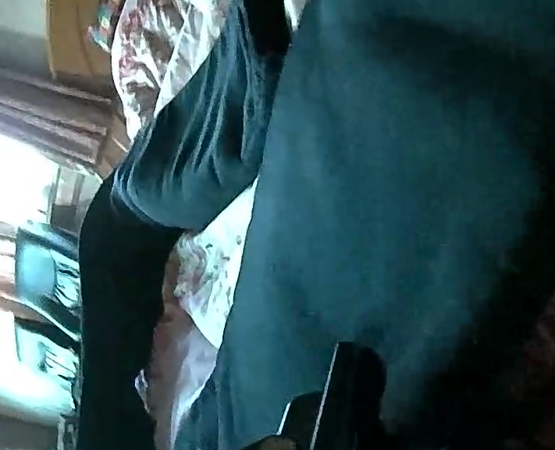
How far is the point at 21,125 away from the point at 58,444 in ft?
7.41

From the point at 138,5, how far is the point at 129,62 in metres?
0.18

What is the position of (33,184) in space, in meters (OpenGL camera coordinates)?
(-1.217, 0.194, -2.136)

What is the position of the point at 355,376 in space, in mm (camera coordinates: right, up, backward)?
(16, -33, -100)

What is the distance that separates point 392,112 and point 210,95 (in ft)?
0.92

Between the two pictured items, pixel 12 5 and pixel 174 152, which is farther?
pixel 12 5

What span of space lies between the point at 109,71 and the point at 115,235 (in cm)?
146.9

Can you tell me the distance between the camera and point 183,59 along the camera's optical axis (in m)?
0.62

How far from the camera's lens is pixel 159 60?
1.26 metres

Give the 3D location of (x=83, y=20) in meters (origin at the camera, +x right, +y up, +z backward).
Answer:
(-0.779, 0.755, -1.609)

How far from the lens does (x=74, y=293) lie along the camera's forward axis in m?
2.31

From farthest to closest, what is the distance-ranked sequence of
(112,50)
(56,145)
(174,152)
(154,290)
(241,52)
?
(56,145), (112,50), (154,290), (174,152), (241,52)

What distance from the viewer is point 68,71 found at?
1729 millimetres

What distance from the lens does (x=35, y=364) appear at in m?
2.69

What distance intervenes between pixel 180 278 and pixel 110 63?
1.56m

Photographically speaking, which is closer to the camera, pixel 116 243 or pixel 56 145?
pixel 116 243

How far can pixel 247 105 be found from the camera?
10.79 inches

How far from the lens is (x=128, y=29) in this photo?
1339mm

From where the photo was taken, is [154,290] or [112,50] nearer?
[154,290]

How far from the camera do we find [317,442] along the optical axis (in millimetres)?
80

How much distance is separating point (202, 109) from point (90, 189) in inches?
76.85

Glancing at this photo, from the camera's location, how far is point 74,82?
5.741 ft

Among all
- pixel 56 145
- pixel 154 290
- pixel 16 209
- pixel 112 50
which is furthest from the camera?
pixel 16 209
